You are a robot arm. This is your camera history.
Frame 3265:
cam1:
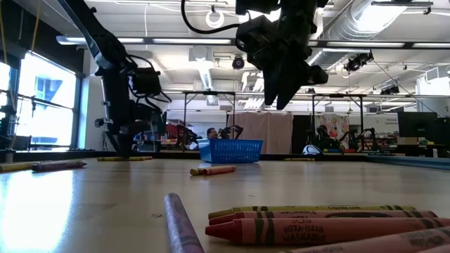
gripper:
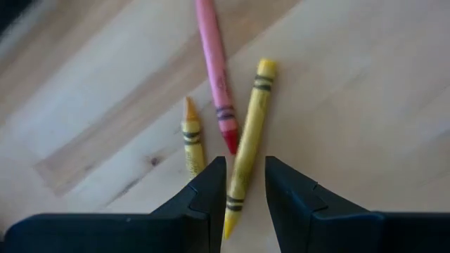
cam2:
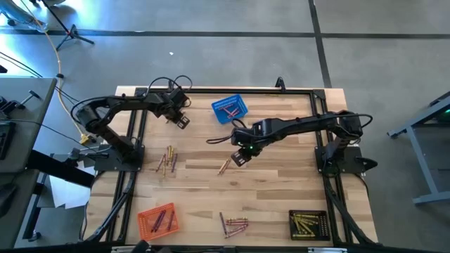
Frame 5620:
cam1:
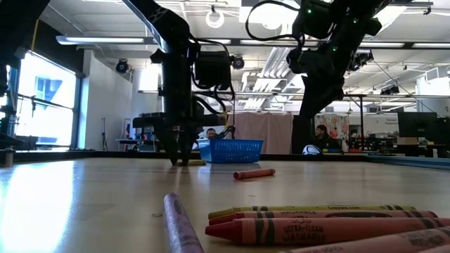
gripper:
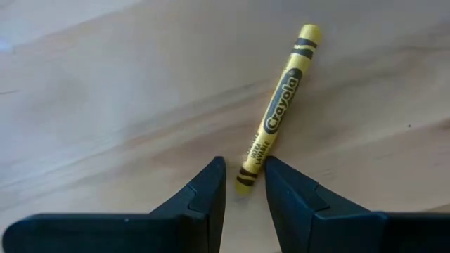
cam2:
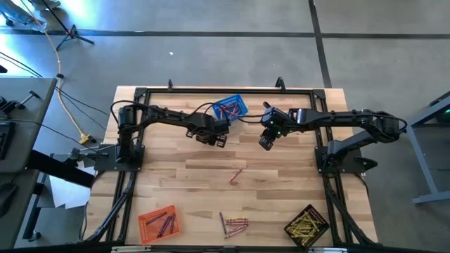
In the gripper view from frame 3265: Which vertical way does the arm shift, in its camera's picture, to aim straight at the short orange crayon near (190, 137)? Up
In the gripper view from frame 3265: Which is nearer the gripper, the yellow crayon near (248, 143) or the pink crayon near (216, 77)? The yellow crayon
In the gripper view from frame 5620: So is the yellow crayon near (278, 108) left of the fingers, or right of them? Right
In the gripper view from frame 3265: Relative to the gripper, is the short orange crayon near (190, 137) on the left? Yes
